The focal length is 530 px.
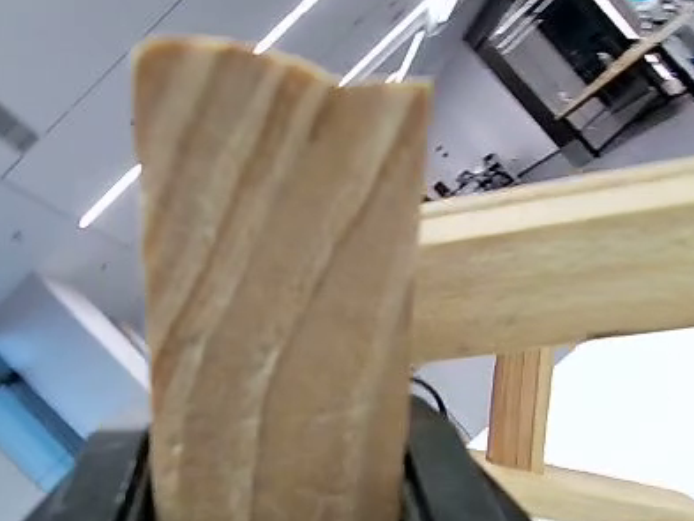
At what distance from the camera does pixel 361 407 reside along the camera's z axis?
0.215 feet

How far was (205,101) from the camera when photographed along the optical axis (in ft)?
0.220

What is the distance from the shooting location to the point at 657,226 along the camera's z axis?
98 mm

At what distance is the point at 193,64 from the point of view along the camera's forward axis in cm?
6.7

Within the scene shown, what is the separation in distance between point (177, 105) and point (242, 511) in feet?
0.166

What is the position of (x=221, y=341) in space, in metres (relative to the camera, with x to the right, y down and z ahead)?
(-0.016, 0.010, 0.065)

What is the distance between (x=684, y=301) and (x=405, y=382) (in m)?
0.061

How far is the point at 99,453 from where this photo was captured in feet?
0.218

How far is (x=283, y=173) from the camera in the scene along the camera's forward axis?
68 millimetres

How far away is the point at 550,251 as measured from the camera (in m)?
0.097

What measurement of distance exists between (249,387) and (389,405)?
0.69 inches

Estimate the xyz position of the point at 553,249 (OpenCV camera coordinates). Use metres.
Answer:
(0.035, -0.001, 0.097)

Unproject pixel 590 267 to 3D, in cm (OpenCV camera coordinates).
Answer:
(4.2, 0.2, 9.9)

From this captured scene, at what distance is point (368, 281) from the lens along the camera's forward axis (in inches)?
2.67

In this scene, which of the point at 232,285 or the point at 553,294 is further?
the point at 553,294

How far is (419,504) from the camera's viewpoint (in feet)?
0.199

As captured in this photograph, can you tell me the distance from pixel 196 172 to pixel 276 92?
0.045 ft

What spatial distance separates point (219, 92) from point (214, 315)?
0.089ft

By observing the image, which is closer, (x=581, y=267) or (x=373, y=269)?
(x=373, y=269)

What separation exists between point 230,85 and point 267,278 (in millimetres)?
24

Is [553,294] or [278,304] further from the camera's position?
[553,294]
